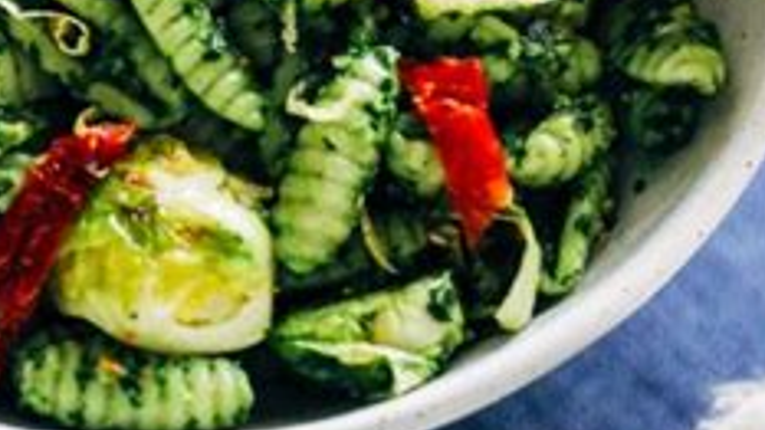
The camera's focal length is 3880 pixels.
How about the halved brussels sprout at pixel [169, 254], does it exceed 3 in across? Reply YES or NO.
NO

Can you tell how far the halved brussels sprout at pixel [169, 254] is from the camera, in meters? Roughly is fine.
approx. 0.57 m

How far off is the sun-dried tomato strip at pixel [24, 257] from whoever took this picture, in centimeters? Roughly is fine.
approx. 58 cm

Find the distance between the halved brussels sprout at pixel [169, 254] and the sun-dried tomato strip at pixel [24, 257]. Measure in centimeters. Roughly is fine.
approx. 2 cm

